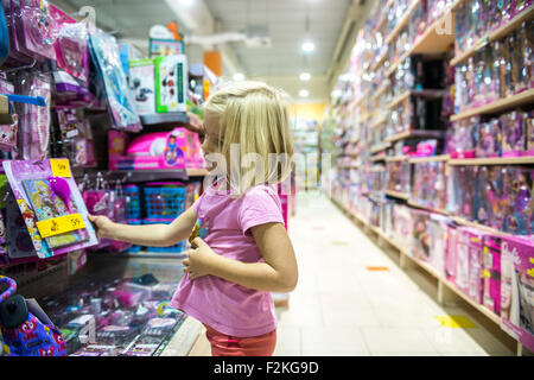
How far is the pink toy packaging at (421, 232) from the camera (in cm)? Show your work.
Opposite edges: (420, 210), (420, 259)
Real size ≈ 37.3 cm
Size in the image = 259 − 210 = 49 px
Focal length ≈ 340 px
Depth = focal length × real size ÷ size in the image = 340 × 37.3 ÷ 49 = 258.8 cm
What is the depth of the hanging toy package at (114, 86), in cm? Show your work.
Opposite edges: (97, 28), (128, 130)
Real size ≈ 41.2 cm
Size in the image = √((128 − 97)² + (130 − 28)²) = 107 px
Depth = focal length × real size ÷ size in the image = 340 × 41.2 ÷ 107 = 130.9 cm
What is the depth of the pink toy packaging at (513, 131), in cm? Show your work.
Opposite edges: (514, 111), (514, 156)
Real size ≈ 21.1 cm
Size in the image = 156 − 111 = 45 px
Depth = focal length × real size ÷ size in the image = 340 × 21.1 ÷ 45 = 159.4 cm
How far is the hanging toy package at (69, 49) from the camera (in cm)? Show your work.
Opposite edges: (50, 3), (86, 85)
Real size ≈ 27.8 cm
Size in the image = √((86 − 50)² + (85 − 3)²) = 90 px
Depth = focal length × real size ÷ size in the image = 340 × 27.8 ÷ 90 = 105.0 cm
